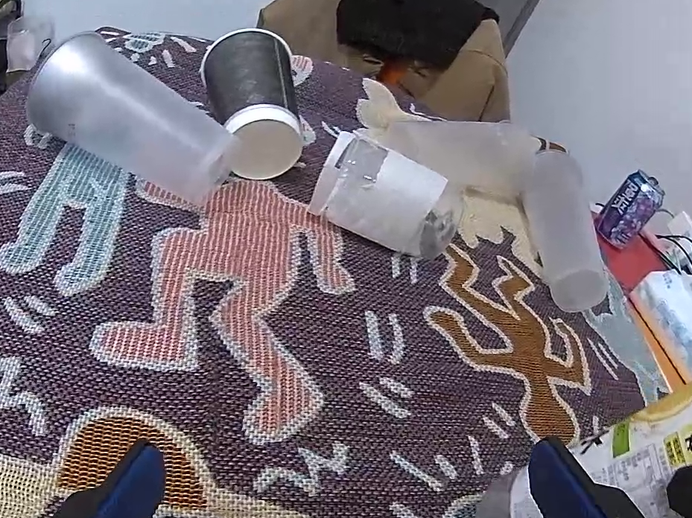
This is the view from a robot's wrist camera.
Operator: gripper aperture needed for the white-wrapped cup at (390, 202)? Roughly is fine. Spell it out.
Robot: Sixty-seven millimetres.
Operator: depth of the frosted tumbler at (129, 117)
Roughly is fine. Spell it out.
Robot: Two hundred sixty-three millimetres.
Operator: What distance separates the dark paper cup at (252, 97) from the camera? Roughly is fine. Spell it out.
Robot: Three hundred thirteen millimetres.
Operator: Along the viewing direction, how far away is the cloth at (270, 359)? Roughly is fine. Spell it out.
Robot: Two hundred forty-seven millimetres.
Operator: How much distance separates the camera from the white-wrapped cup at (390, 202)? Roughly is fine. Spell it out.
Robot: Three hundred twelve millimetres.
